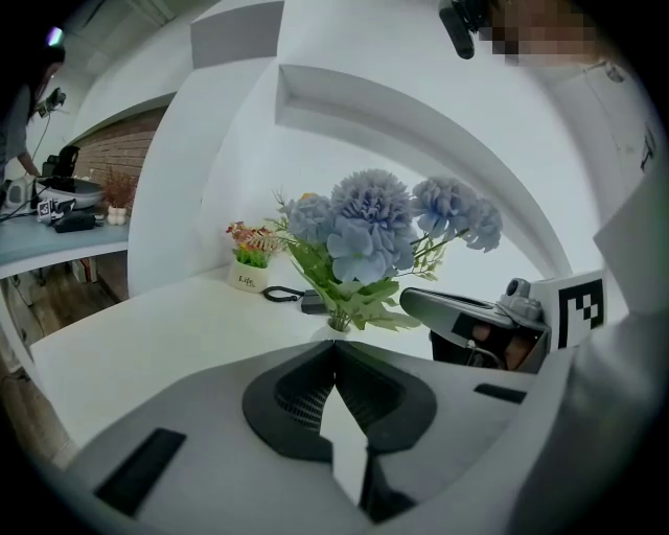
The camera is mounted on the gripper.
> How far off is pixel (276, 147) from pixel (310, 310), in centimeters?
Close to 57.0 centimeters.
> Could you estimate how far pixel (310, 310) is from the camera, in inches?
About 17.2 inches.
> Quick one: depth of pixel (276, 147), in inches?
About 18.5 inches.
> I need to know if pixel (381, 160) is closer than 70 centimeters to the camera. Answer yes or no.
yes
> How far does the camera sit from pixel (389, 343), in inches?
Approximately 17.0 inches.
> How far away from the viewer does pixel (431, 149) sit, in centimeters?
Close to 47.1 centimeters.
